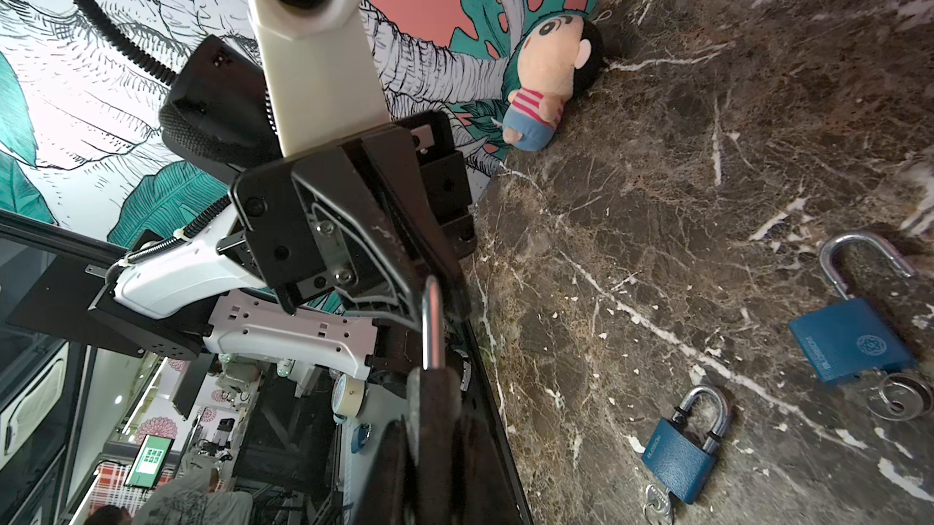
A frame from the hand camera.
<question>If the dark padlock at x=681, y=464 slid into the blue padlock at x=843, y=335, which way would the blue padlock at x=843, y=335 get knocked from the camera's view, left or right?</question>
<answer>right</answer>
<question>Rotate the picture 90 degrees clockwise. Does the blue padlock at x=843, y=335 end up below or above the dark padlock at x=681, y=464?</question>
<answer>below</answer>
